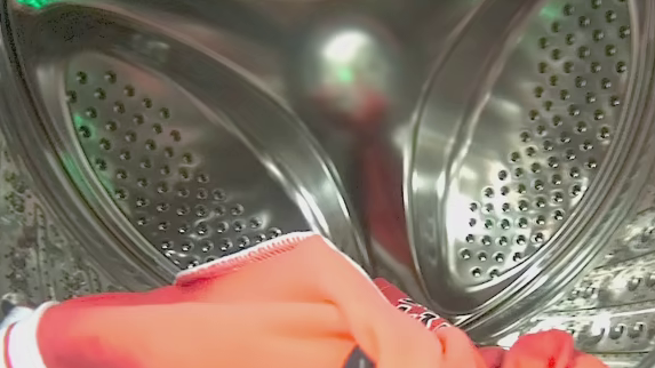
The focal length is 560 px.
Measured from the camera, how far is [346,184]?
0.46 metres

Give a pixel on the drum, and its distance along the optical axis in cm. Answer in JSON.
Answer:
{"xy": [535, 146], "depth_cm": 42.4}

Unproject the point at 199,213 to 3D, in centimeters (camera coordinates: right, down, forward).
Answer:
(-10.4, 2.6, 48.4)

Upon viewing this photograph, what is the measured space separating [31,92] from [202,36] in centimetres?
13.5

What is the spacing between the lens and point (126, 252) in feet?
1.59

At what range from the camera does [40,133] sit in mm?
464

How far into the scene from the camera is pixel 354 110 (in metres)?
0.44

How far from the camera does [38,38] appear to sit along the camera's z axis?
452 mm

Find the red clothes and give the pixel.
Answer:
(214,352)

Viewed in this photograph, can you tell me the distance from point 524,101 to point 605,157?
7.3cm

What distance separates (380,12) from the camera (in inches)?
16.57

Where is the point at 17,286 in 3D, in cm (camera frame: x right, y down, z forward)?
(-19.0, 6.4, 36.6)

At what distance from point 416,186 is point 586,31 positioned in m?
0.16

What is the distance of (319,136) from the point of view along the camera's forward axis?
0.45 m

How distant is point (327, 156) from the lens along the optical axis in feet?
1.50

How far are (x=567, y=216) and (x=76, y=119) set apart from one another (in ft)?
1.26
